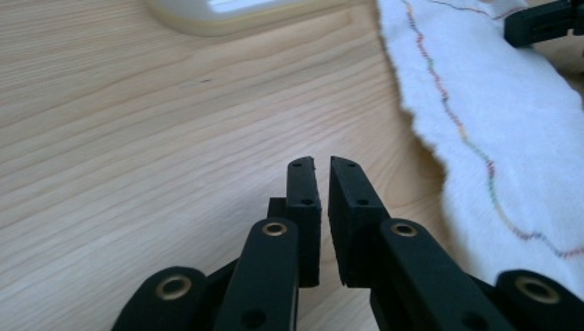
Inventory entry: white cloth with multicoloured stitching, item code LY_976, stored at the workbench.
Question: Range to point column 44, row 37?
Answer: 150 mm

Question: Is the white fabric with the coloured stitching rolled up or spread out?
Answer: Spread

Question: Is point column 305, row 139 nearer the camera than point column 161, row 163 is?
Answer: Nope

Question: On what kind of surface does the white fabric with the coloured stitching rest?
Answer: On a wooden surface

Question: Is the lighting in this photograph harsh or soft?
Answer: Soft

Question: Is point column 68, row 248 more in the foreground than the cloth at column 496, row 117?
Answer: Yep

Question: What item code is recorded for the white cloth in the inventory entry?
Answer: LY_976

